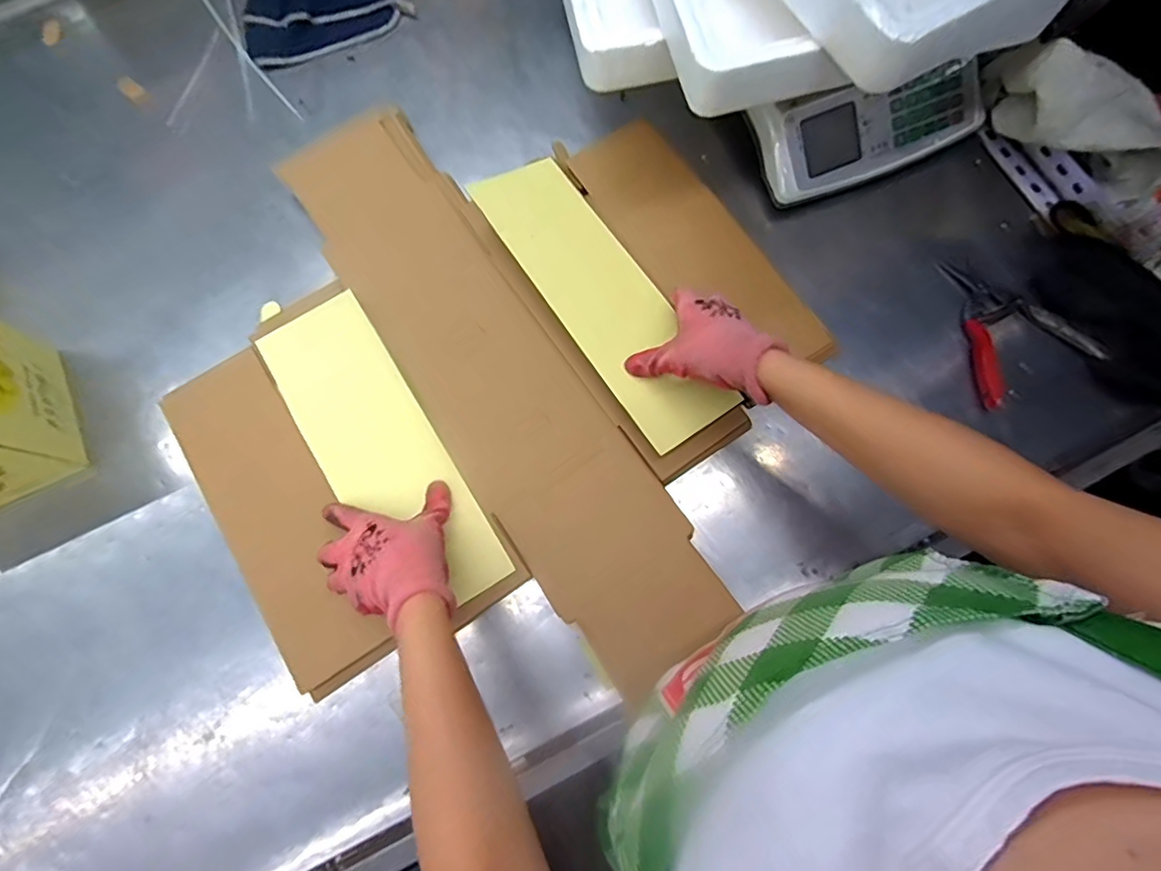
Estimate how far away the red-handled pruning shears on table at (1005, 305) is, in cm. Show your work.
Endpoints: (937, 263), (1003, 406)
True span ≈ 14.9 cm
Span in pixels = sqrt((1003 - 937)^2 + (406 - 263)^2) = 157 px
Focal length ≈ 560 px
Distance = focal length * true span / span in pixels = 560 * 14.9 / 157 = 53.1 cm
